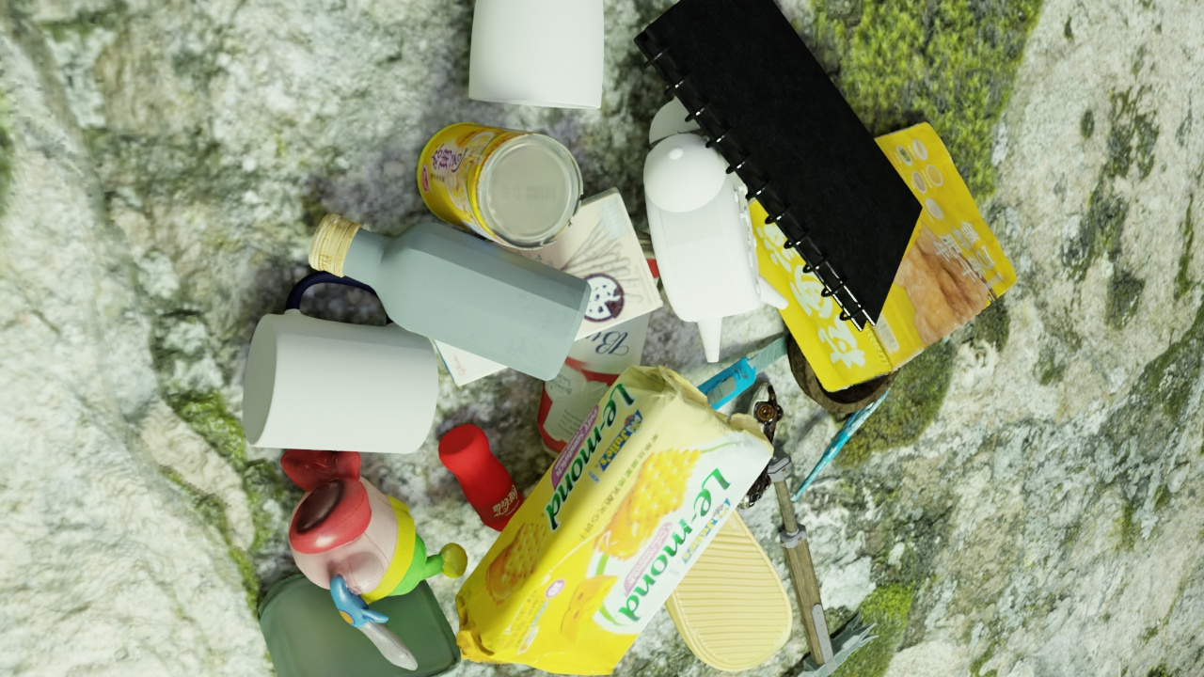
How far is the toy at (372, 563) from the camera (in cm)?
55.9
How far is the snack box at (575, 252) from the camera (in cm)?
56.6
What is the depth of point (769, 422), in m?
0.74
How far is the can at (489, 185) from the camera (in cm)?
52.4
